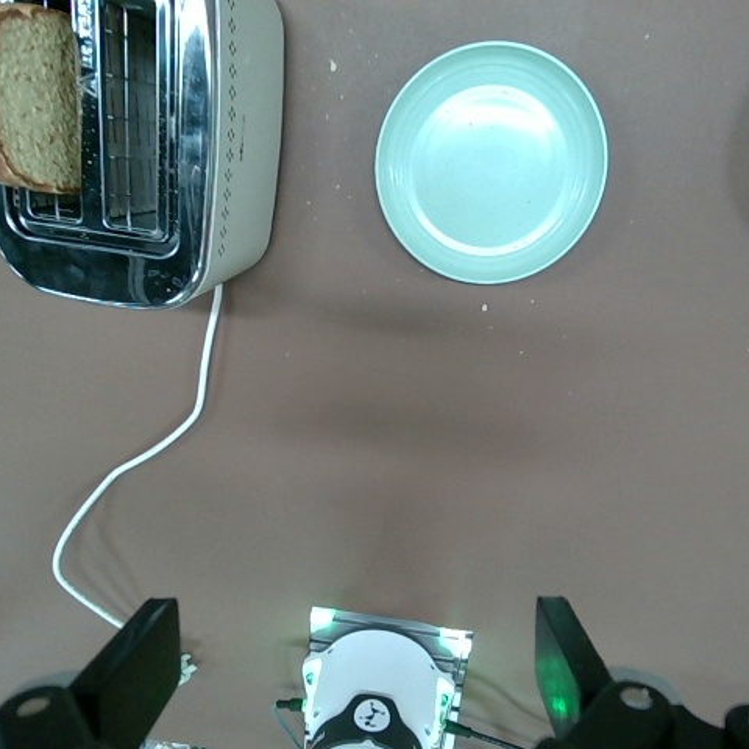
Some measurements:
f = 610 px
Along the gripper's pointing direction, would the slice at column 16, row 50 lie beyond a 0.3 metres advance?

No

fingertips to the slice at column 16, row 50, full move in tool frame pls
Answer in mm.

In the end effector's own frame, reaching the slice at column 16, row 50 takes a move of 210 millimetres left, 235 millimetres up and 201 millimetres forward.

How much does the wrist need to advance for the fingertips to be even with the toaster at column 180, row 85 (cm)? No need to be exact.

Roughly 22 centimetres.

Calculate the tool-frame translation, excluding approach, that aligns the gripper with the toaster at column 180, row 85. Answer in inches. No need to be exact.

Move the gripper 5 inches left and 9 inches up.

